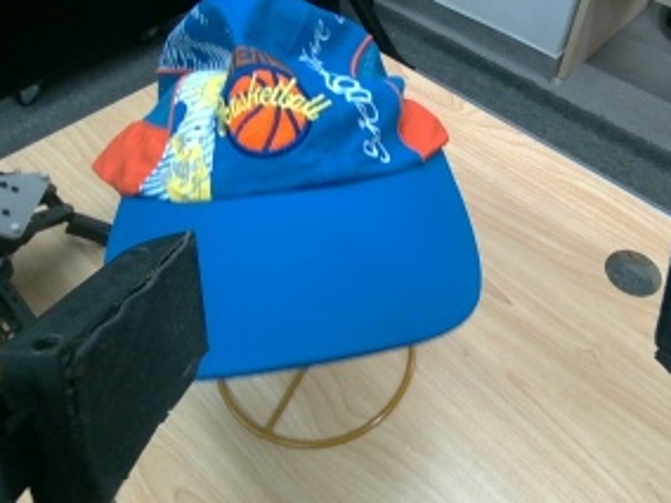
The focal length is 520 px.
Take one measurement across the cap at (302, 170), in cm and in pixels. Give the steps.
Physical size ~ 14.7 cm
Edge pixels: (119, 207), (445, 142)
Apparent size = sqrt((445 - 119)**2 + (207 - 142)**2) = 332 px
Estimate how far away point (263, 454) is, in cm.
36.2
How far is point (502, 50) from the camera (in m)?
1.648
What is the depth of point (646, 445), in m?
0.369
